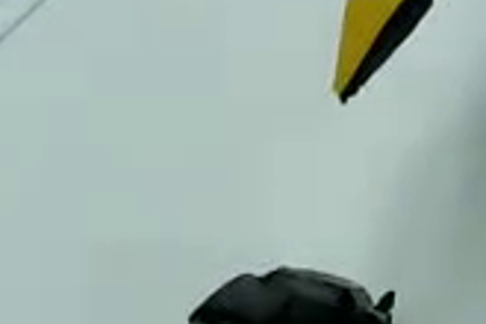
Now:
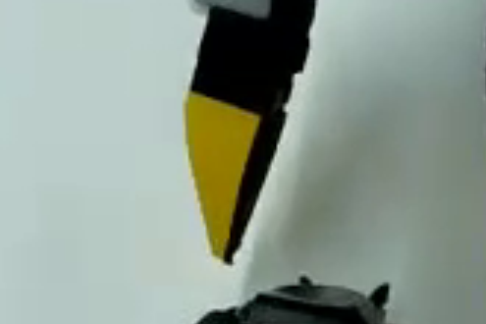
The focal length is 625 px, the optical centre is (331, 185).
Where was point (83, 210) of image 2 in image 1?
[163, 195]
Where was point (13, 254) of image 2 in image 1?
[94, 222]
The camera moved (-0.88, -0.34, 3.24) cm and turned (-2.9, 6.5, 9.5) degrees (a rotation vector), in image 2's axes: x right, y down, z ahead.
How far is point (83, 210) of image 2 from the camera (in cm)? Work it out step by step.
Same point in image 1: (163, 195)
Lens distortion: too large to triangulate
Estimated depth ≈ 21.6 cm
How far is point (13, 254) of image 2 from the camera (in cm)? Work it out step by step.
Same point in image 1: (94, 222)
Lens distortion: too large to triangulate
Estimated depth ≈ 20.6 cm
